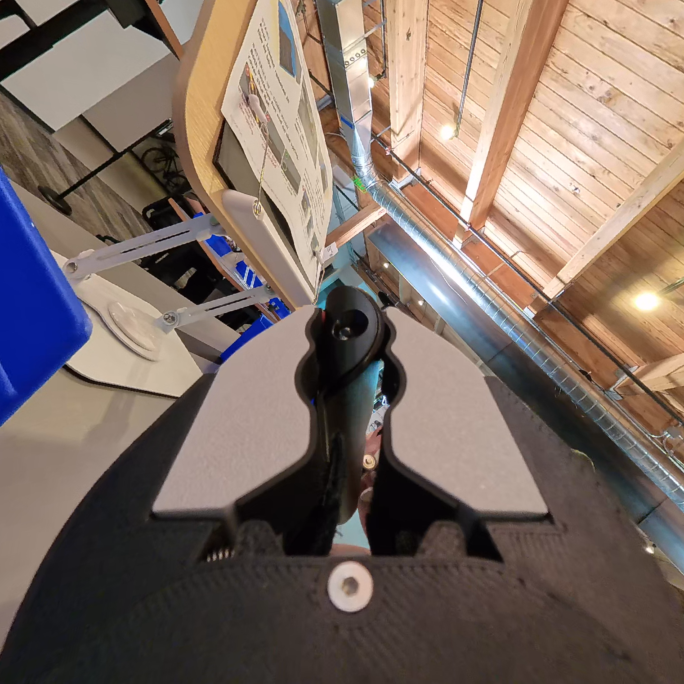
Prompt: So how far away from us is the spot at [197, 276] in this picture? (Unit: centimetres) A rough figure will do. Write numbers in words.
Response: Two hundred seventy-seven centimetres.

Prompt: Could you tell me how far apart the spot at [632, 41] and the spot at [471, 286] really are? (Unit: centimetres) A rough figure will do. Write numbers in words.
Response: Two hundred thirty-nine centimetres.

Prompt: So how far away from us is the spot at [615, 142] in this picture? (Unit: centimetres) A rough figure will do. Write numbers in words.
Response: Two hundred fifty-three centimetres.

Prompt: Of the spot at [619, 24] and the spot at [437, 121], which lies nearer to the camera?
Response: The spot at [619, 24].

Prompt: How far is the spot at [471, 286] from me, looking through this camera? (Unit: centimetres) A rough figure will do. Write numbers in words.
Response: Four hundred eighteen centimetres.

